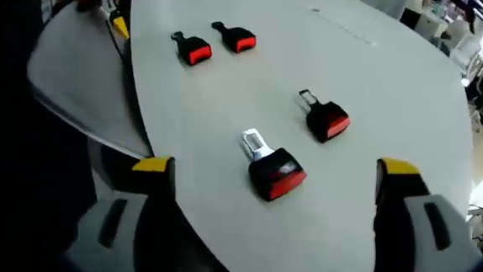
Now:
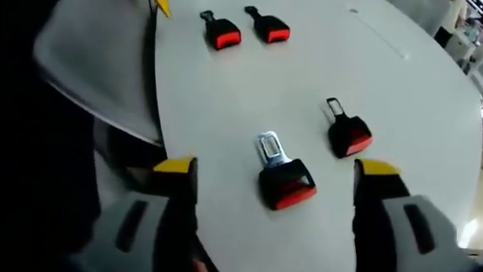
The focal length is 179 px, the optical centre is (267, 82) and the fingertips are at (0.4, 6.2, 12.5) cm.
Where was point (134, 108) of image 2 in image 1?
[123, 127]
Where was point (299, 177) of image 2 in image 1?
[287, 164]
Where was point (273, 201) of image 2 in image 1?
[266, 192]
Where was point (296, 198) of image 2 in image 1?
[287, 185]
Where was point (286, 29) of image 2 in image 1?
[252, 37]
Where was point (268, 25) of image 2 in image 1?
[235, 36]
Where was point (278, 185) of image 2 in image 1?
[267, 175]
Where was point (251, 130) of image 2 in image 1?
[232, 130]
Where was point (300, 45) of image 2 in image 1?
[268, 50]
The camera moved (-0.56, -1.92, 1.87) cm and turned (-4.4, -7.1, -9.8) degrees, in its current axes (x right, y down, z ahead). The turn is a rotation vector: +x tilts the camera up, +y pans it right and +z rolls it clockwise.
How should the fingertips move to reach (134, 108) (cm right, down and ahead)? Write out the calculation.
In image 1: (123, 127)
Lens distortion: too large to triangulate
Depth by eye ≈ 17.9 cm
Right of the camera ≈ -16.9 cm
Down from the camera ≈ 3.3 cm
From the fingertips = (right, down, depth) - fingertips = (-16.9, 3.3, 17.9) - (0.4, 6.2, 12.5) = (-17.3, -2.9, 5.4) cm
Between the fingers? no
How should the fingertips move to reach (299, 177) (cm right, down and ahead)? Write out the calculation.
In image 1: (287, 164)
Lens distortion: too large to triangulate
Depth by eye ≈ 15.9 cm
Right of the camera ≈ 3.3 cm
Down from the camera ≈ 9.5 cm
From the fingertips = (right, down, depth) - fingertips = (3.3, 9.5, 15.9) - (0.4, 6.2, 12.5) = (2.9, 3.3, 3.4) cm
Between the fingers? no
